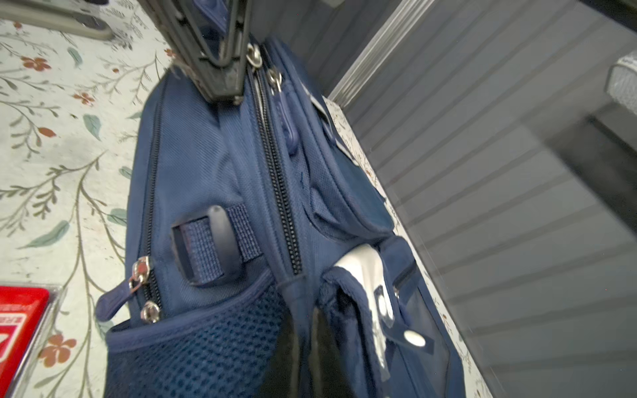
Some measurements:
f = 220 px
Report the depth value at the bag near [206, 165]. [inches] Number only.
4.4
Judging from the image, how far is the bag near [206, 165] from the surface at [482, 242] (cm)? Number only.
52.3
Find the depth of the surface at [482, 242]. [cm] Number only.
44.0
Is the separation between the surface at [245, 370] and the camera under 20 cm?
yes
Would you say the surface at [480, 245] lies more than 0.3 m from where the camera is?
yes
